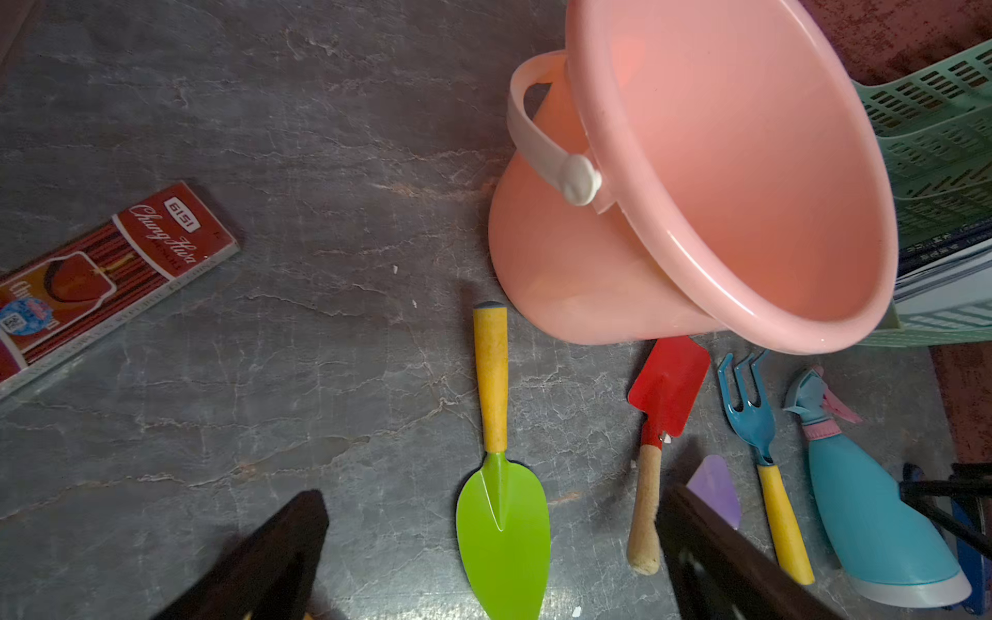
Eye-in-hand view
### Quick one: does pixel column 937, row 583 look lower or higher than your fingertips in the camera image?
Lower

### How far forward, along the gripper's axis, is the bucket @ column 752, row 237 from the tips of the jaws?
16.4 cm

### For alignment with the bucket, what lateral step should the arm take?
17.3 cm right

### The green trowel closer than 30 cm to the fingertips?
Yes

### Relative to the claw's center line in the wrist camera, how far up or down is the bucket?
2.2 cm up

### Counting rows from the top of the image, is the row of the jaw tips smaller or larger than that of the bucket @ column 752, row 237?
Larger

